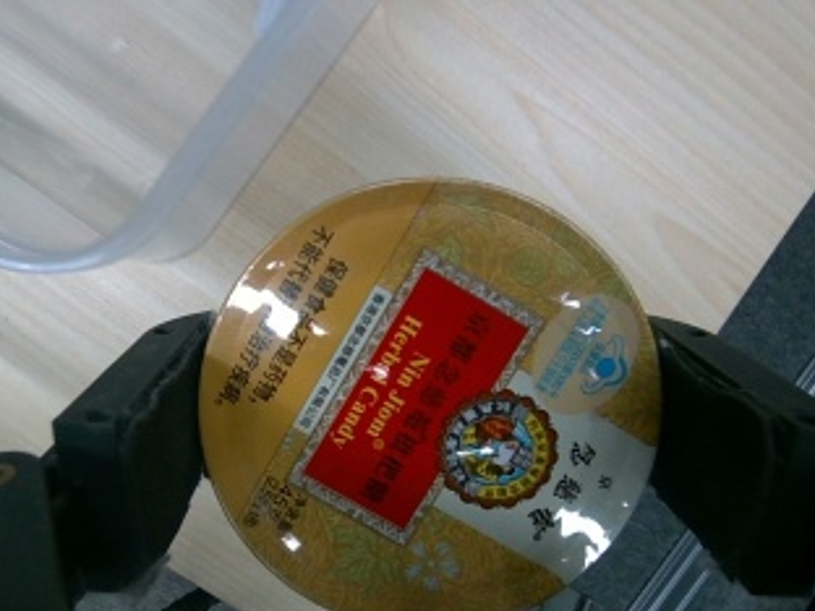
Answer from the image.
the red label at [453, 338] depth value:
7 cm
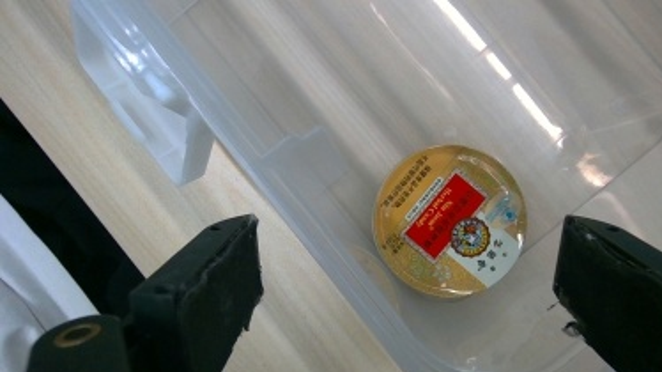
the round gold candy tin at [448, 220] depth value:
17 cm
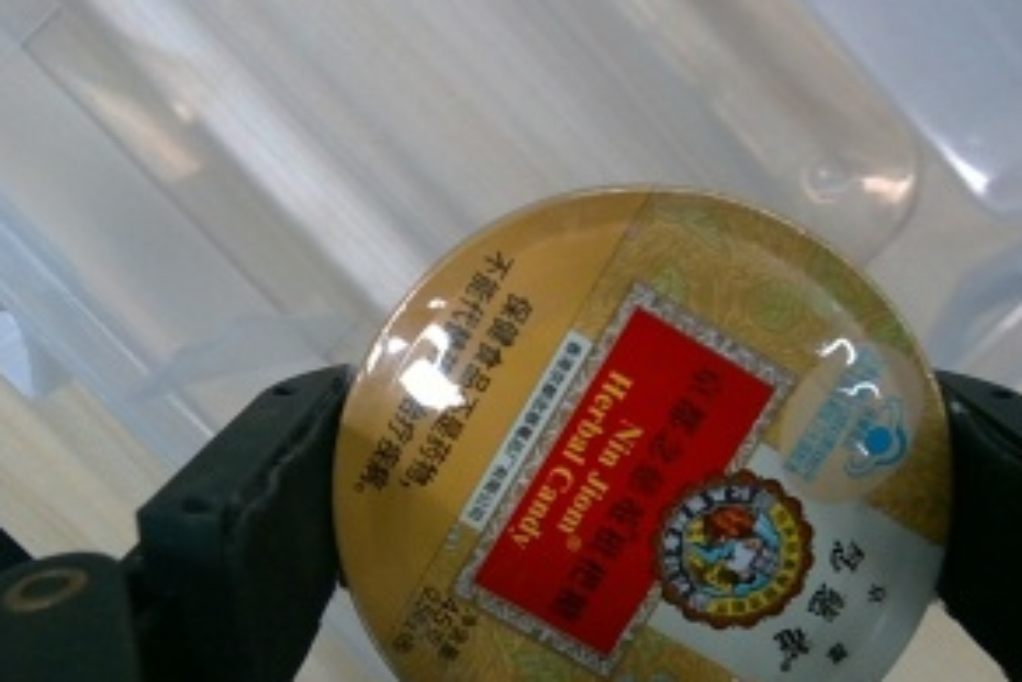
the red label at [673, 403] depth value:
7 cm
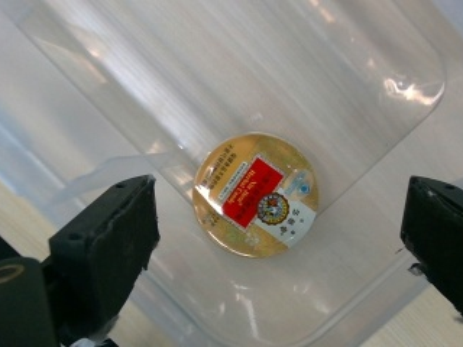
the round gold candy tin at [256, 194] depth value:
17 cm
